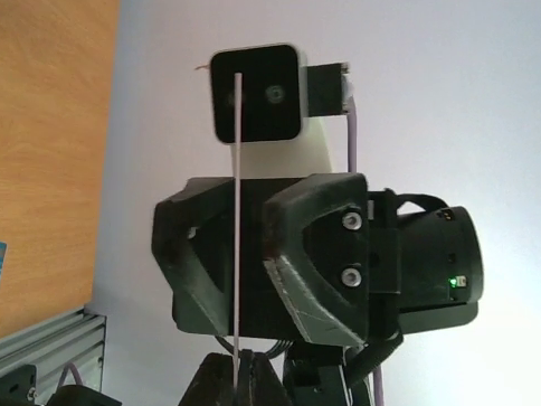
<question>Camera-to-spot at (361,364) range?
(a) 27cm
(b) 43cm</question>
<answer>(a) 27cm</answer>
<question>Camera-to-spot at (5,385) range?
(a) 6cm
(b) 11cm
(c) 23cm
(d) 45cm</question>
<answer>(d) 45cm</answer>
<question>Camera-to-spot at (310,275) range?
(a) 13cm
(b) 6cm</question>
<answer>(a) 13cm</answer>
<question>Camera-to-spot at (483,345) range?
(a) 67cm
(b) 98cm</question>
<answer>(a) 67cm</answer>
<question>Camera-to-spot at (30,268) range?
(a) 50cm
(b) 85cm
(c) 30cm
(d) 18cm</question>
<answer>(a) 50cm</answer>
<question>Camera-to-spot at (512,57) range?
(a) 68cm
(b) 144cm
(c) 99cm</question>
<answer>(a) 68cm</answer>
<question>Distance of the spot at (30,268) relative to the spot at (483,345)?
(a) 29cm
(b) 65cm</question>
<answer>(b) 65cm</answer>
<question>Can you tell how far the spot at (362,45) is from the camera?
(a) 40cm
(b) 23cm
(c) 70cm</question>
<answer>(c) 70cm</answer>
